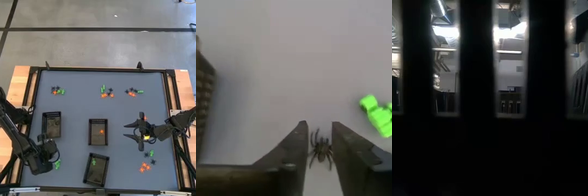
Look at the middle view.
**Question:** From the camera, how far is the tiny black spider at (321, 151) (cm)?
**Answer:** 14.3cm

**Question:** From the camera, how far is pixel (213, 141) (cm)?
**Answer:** 14.7cm

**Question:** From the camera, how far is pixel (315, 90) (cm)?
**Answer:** 14.6cm

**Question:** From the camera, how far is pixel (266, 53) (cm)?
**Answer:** 14.8cm

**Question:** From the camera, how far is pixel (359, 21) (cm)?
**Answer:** 14.7cm

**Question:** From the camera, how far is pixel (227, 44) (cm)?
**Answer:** 14.9cm

